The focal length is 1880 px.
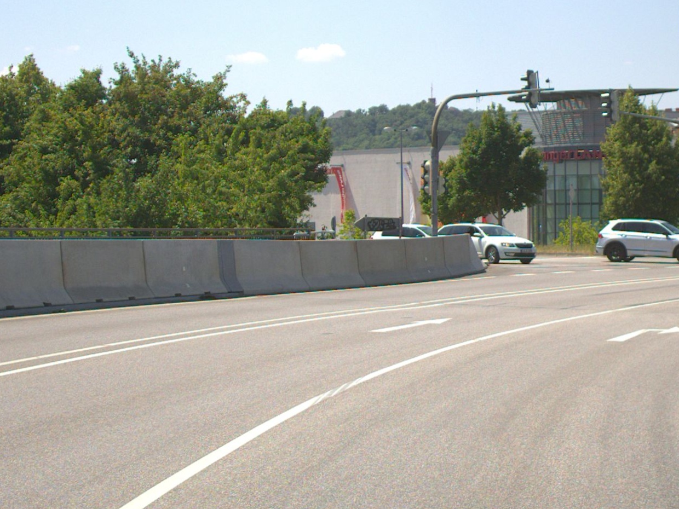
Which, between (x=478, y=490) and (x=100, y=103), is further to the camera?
(x=100, y=103)

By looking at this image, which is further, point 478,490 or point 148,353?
point 148,353

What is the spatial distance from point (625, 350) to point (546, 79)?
44.3 meters

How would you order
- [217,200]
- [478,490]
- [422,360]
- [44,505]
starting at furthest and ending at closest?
[217,200] → [422,360] → [478,490] → [44,505]

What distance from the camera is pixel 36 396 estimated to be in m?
17.1

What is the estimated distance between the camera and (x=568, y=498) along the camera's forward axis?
11198 millimetres

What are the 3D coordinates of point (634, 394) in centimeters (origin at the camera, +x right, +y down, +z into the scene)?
(292, 138, 1850)

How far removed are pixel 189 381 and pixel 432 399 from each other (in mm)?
2709

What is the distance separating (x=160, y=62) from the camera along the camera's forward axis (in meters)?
62.0

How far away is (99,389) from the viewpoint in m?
17.8

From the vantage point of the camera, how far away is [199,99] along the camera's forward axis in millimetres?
59617

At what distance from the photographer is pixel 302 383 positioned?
19.0m

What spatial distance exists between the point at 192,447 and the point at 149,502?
8.48 feet

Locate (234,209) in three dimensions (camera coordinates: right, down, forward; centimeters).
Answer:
(-293, -123, 5224)

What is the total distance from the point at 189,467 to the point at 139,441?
154 centimetres

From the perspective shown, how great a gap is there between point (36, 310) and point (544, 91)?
3946 centimetres

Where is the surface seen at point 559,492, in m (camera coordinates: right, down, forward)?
(1.36, 1.46, 11.58)

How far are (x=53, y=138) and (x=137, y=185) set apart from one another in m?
11.0

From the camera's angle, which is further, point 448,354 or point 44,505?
point 448,354

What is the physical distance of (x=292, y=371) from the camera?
67.3ft

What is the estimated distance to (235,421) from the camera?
1533cm

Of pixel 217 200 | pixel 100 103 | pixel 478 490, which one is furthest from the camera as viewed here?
pixel 100 103

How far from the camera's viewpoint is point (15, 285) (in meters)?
30.4
